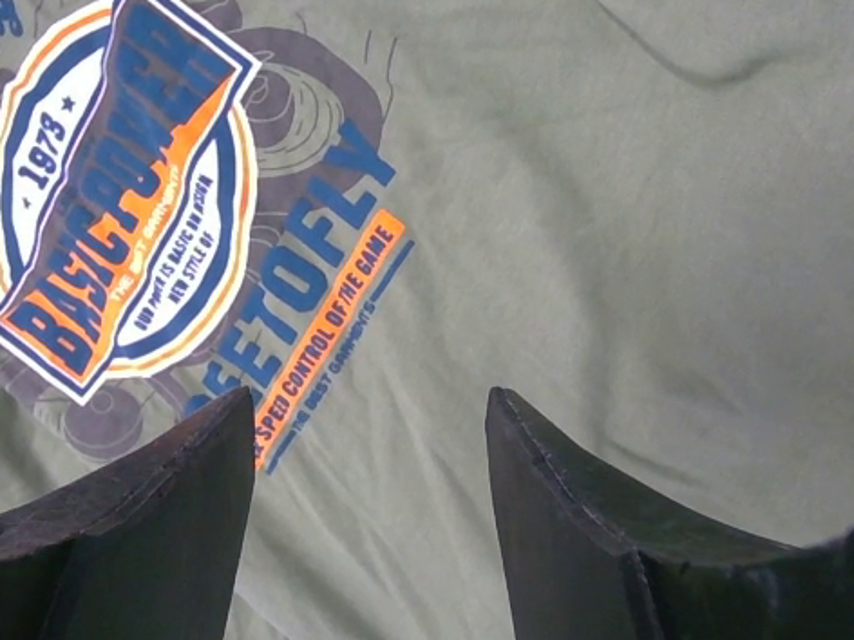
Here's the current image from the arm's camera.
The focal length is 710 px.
1. Determine whether the garment at (607,149) is positioned to the right of the gripper in the frame. Return JSON.
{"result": true}
2. What's the distance to the garment at (607,149) from the camera position? Report lengths in centimeters. Return JSON.
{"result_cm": 24.3}
